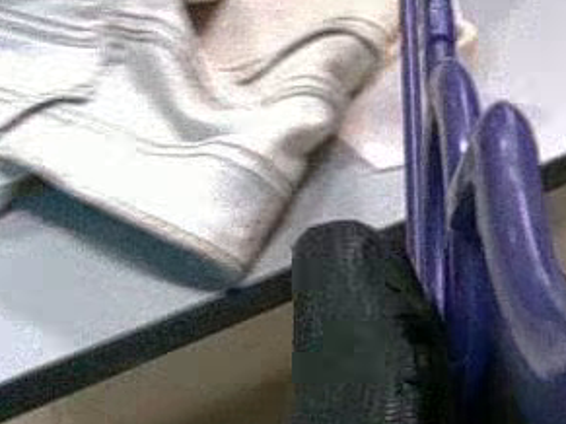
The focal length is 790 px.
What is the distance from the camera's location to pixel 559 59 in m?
0.353

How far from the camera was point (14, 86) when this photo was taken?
1.085 ft

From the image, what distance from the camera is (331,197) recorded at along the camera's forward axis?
0.281 metres

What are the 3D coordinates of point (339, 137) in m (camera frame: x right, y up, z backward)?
(0.022, 0.029, -0.307)

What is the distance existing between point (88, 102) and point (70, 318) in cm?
9.4

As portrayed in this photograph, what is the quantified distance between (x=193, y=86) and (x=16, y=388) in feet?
0.372

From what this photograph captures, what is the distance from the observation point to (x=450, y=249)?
0.287 feet

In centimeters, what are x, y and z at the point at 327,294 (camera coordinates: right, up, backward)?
(0.5, -0.8, -7.7)

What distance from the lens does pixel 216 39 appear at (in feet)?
1.047

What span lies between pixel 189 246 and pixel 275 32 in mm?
115

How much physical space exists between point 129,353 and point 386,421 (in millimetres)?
199

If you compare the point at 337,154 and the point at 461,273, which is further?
the point at 337,154

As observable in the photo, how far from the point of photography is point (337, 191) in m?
0.284

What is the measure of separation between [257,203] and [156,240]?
0.042 m

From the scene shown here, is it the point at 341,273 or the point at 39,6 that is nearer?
the point at 341,273

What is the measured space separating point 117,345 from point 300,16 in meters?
0.159

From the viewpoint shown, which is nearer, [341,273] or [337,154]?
[341,273]

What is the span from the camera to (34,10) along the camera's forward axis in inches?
14.78

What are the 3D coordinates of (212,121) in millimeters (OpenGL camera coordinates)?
(-23, 30, -269)

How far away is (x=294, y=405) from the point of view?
68 millimetres

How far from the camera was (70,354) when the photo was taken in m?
0.242
